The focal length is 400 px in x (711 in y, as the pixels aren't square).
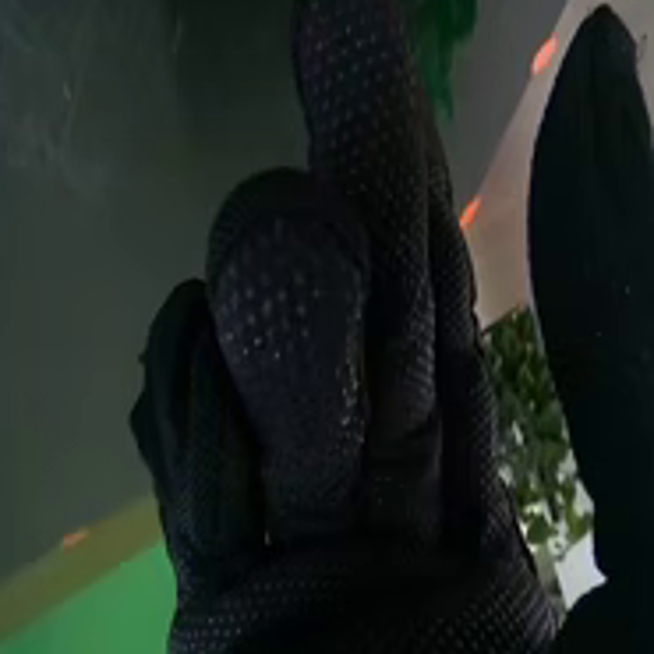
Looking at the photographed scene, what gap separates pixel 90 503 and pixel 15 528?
1.66 inches

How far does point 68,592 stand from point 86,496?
16.8 cm

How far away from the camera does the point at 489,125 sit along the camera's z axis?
0.699ft

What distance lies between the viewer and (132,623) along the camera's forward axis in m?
1.166

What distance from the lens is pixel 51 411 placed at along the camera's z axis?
20.3 cm

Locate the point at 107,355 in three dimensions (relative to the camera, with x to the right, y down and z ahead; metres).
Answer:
(-0.105, 0.008, 0.197)

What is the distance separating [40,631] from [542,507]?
102.41 inches

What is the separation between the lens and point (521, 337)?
2.577 m

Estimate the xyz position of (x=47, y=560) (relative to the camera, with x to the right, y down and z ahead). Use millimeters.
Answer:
(-220, 104, 325)

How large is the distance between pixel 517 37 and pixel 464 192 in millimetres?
76

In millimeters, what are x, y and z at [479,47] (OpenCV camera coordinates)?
(67, -69, 172)

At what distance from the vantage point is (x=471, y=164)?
23.1 centimetres

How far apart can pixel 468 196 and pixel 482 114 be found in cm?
5.5

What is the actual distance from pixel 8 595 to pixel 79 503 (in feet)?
0.352

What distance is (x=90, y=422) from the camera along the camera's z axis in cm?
22.7

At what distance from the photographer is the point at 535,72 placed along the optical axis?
20.0 centimetres

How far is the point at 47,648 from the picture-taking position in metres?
1.139

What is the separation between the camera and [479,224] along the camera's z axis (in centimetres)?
29.2
